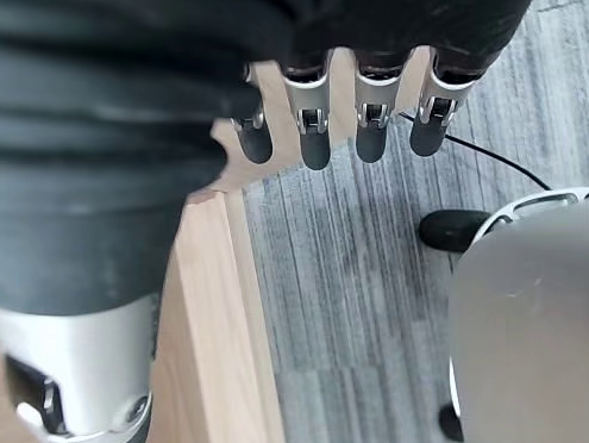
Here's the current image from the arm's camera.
The spot at 434,243 — depth?
(1) 147 millimetres (2) 280 millimetres (3) 536 millimetres
(3) 536 millimetres

Work out how far the spot at 503,83 is from the camera's viewpoint.
(1) 1013 millimetres (2) 523 millimetres (3) 270 millimetres
(2) 523 millimetres

What's the length of the vector from the spot at 179,359 to the spot at 442,149?
(1) 280 millimetres (2) 948 millimetres (3) 515 millimetres
(3) 515 millimetres

What distance is the spot at 442,149 from the camera at?
(1) 546 millimetres (2) 278 millimetres (3) 1074 millimetres
(1) 546 millimetres

From this vantage point, how far off is the spot at 179,359?
(1) 594 millimetres (2) 422 millimetres (3) 834 millimetres (4) 1173 millimetres
(1) 594 millimetres

The spot at 381,297 — depth?
(1) 573 millimetres (2) 1259 millimetres (3) 2764 millimetres
(1) 573 millimetres

What's the spatial distance between the spot at 434,243 and the spot at 245,284?
(1) 447 millimetres (2) 289 millimetres (3) 186 millimetres
(2) 289 millimetres

Where along the depth axis is the spot at 373,268, counting from the camera?
(1) 576 millimetres (2) 916 millimetres (3) 1455 millimetres (4) 363 millimetres
(1) 576 millimetres

